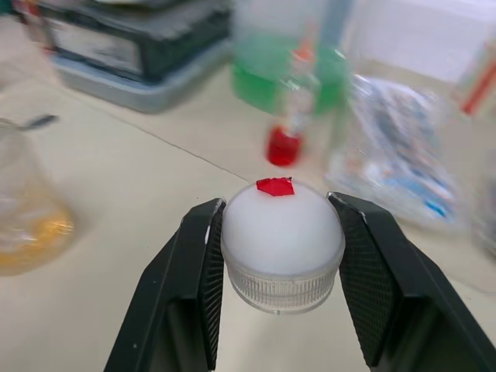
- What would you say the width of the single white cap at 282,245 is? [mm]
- From the image, the width of the single white cap at 282,245 is estimated at 34 millimetres.
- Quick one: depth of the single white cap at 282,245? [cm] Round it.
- The single white cap at 282,245 has a depth from the camera of 8 centimetres.
